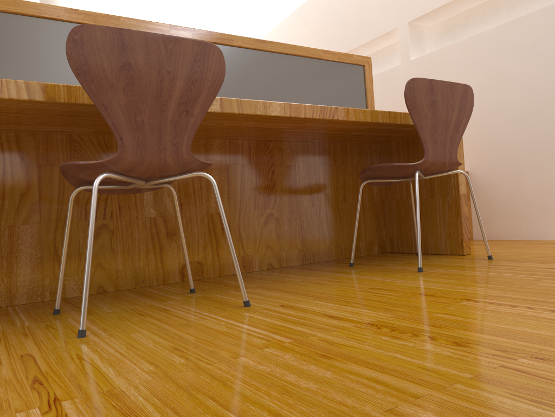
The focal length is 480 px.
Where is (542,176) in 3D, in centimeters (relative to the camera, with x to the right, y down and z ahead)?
(140, -17, 255)

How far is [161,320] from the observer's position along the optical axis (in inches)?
45.5

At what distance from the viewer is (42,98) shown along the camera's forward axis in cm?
121

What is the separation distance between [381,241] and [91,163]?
166 cm

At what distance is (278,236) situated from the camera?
2.11m

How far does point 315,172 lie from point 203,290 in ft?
2.92

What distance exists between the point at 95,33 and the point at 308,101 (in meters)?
1.34

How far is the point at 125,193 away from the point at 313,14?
3196 millimetres

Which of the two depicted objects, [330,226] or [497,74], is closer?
[330,226]

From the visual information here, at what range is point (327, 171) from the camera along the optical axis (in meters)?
2.27

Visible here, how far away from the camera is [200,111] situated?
4.04 feet

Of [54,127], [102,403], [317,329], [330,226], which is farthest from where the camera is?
[330,226]

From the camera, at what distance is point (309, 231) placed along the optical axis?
7.22ft

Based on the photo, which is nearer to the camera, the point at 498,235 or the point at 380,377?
the point at 380,377

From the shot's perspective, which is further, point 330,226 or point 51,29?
point 330,226

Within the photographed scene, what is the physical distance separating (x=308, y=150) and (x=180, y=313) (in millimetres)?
1199

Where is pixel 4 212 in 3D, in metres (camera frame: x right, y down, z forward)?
(-0.88, 0.01, 1.54)

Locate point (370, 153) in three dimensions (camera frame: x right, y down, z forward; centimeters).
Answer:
(47, -28, 243)

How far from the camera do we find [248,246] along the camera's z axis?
79.6 inches

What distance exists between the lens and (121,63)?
1.11m

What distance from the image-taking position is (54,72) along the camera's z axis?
1.69 metres

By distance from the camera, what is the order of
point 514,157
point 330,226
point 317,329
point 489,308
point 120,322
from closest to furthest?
point 317,329 < point 489,308 < point 120,322 < point 330,226 < point 514,157

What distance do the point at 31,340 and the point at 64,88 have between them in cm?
63
